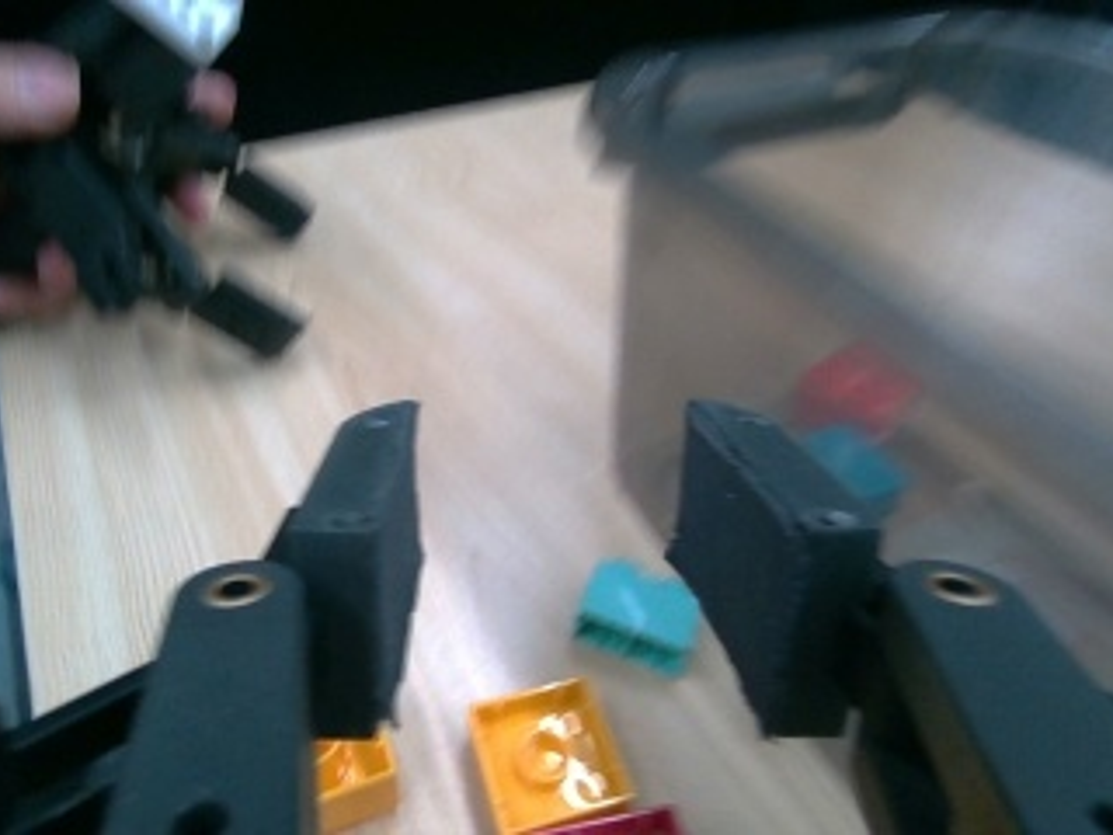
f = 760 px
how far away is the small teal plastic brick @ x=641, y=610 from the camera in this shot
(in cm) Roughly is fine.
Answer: 21 cm
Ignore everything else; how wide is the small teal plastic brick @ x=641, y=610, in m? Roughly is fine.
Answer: 0.03 m
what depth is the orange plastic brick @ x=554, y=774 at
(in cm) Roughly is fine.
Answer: 18 cm
